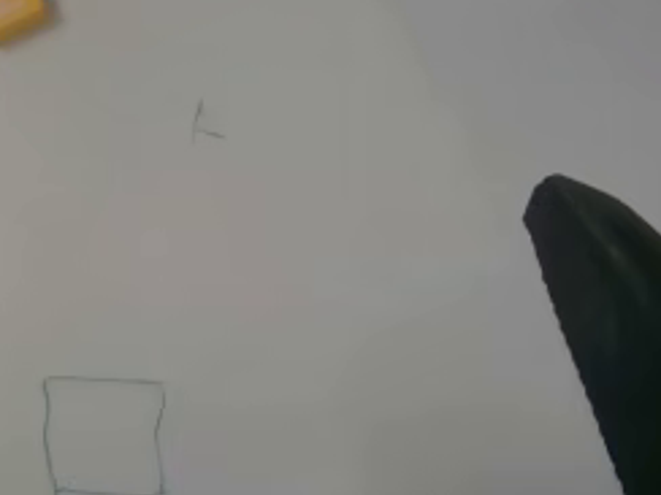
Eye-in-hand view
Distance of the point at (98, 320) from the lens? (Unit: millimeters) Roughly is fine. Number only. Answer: 358
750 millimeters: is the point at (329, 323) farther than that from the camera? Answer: no
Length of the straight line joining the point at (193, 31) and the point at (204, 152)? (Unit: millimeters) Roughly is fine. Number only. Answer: 53
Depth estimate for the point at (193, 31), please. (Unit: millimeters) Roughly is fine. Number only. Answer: 374
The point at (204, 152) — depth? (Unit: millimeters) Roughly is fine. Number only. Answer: 370
